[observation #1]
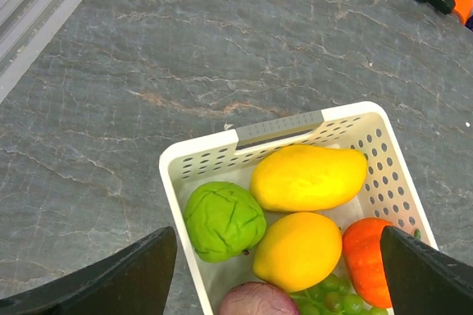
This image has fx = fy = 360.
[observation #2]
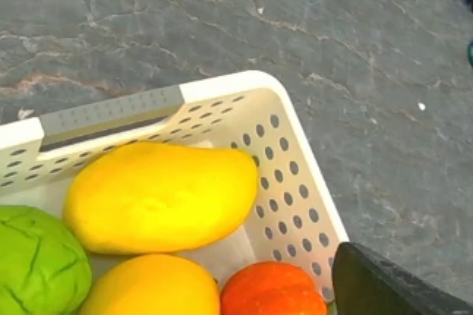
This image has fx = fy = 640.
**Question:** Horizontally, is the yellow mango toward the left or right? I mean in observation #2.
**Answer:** left

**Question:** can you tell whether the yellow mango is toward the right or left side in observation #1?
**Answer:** right

